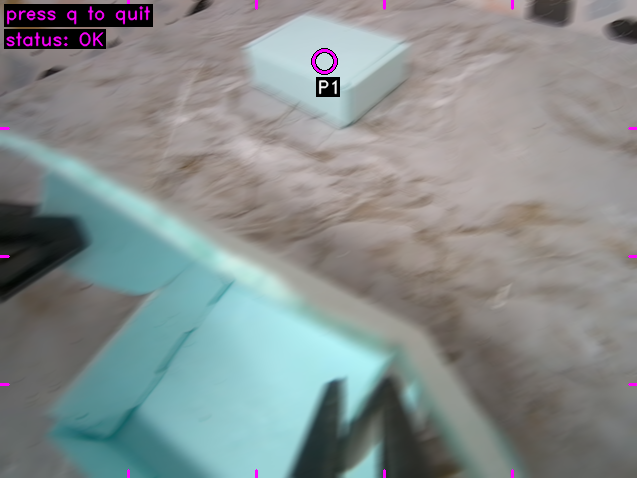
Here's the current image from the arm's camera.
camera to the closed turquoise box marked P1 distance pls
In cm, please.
34.2 centimeters.
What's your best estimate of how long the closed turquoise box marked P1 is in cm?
17.2 centimeters.
